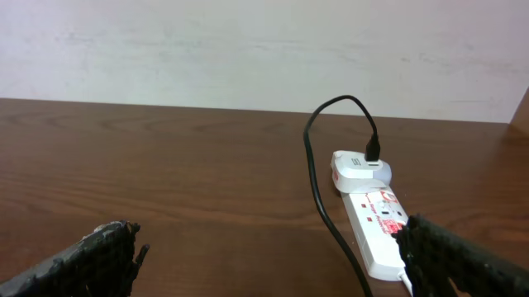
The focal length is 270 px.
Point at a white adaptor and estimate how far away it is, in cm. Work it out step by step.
Location: (360, 176)
Edge pixels: (353, 152), (401, 279)
Apparent size = √((401 - 353)² + (279 - 152)²) = 136 px
Actual size ≈ 15.5 cm
Distance = focal length × actual size / apparent size = 270 × 15.5 / 136 = 30.8 cm
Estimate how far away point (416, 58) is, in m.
0.56
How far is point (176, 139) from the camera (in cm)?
49.7
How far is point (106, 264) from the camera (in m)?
0.08
